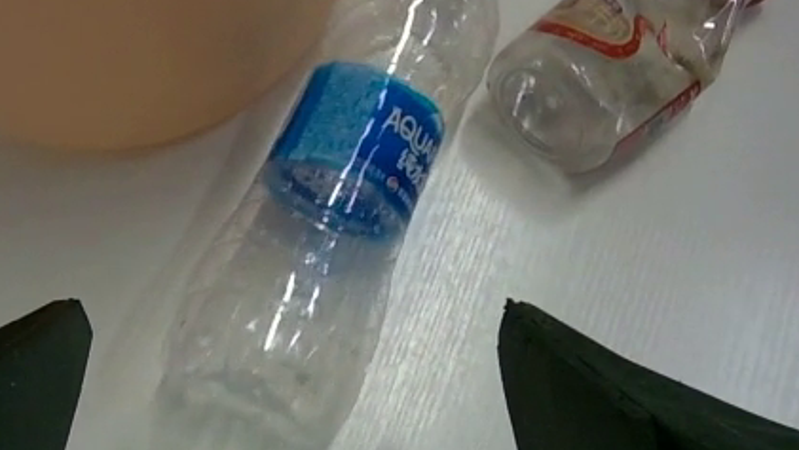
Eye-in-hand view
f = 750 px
### How far is the bottle at (x=627, y=50) laterally from where the fingertips are?
(a) 12.2 centimetres to the right (b) 12.2 centimetres to the left
a

### Robot self-check: advance 7 centimetres in gripper direction; still short of the bottle at (x=627, y=50)?
(a) No (b) Yes
b

